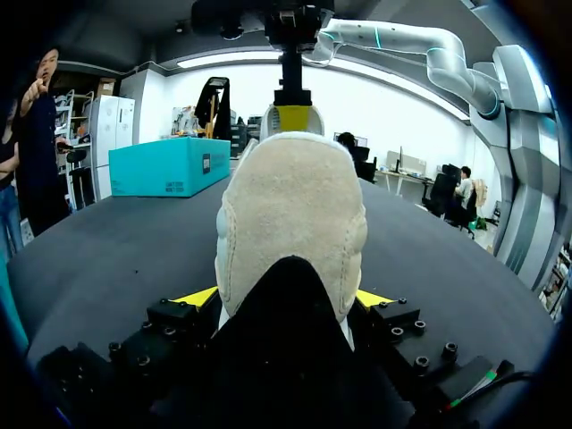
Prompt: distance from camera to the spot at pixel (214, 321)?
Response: 3.1 inches

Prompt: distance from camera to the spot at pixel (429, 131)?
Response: 107.1 inches

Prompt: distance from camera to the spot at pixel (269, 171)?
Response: 2.8 inches

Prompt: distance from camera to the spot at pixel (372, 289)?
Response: 6.2 inches

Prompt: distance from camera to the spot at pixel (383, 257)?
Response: 8.4 inches

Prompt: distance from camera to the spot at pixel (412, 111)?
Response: 102.6 inches

